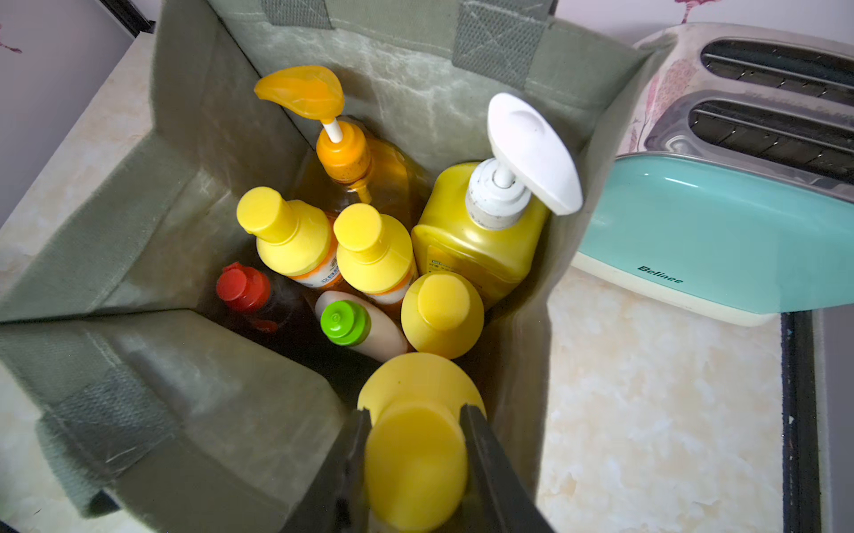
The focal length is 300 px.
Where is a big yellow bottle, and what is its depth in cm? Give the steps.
Position in the image: (476, 234)
Edge pixels: (446, 169), (540, 233)
Size in the image = √((540 - 446)² + (233 - 169)²) = 114 px
Real size ≈ 7.7 cm
Distance = focal length × real size / size in the image = 300 × 7.7 / 114 = 20.3 cm
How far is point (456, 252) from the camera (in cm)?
20.5
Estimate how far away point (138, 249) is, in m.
0.159
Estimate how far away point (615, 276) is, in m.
0.358
